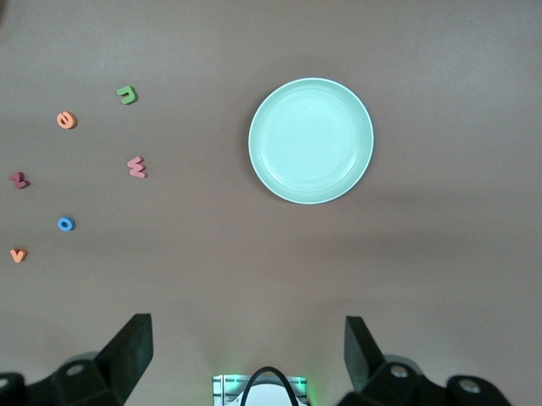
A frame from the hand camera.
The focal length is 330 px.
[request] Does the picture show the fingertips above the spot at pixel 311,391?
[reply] Yep.
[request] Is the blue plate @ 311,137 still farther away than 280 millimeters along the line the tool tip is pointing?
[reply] Yep.
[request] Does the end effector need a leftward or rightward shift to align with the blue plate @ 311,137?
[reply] Right.
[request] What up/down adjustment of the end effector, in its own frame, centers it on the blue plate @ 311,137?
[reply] 125 millimeters up.
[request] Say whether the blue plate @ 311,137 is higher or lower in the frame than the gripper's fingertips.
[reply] Higher.
